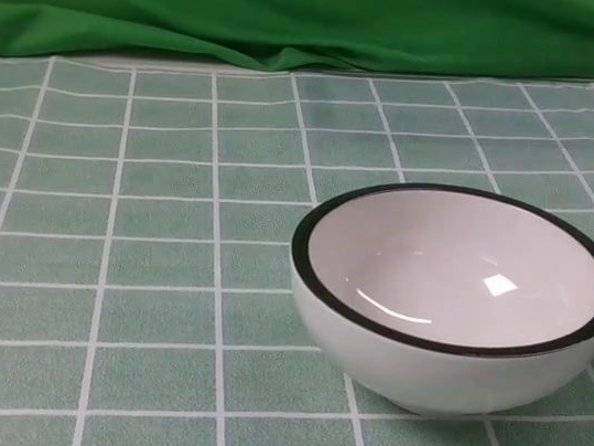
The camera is 22.6 cm above the work surface.
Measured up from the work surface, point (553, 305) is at 3.8 cm.
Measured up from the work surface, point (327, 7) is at 3.3 cm.
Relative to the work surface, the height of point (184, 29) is 1.6 cm.
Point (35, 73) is 0.0 cm above the work surface.
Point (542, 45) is 1.8 cm above the work surface.
